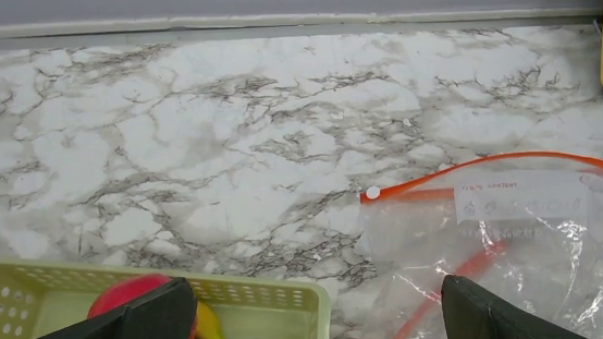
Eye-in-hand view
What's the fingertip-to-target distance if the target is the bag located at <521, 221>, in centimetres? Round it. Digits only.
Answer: 28
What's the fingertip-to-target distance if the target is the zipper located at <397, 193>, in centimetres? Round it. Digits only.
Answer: 33
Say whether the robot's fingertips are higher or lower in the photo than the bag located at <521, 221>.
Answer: lower
